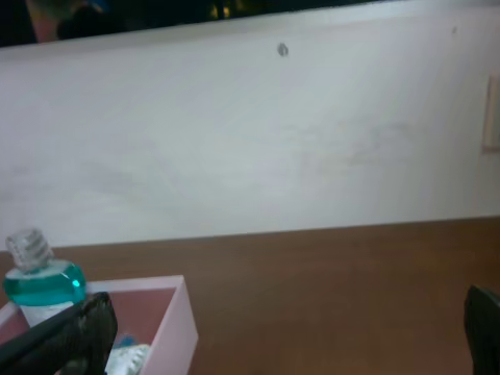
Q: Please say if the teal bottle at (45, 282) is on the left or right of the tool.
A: left
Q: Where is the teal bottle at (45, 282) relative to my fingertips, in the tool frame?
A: 239 millimeters to the left, 162 millimeters down, 198 millimeters forward
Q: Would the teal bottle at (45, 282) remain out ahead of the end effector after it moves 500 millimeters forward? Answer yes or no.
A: no
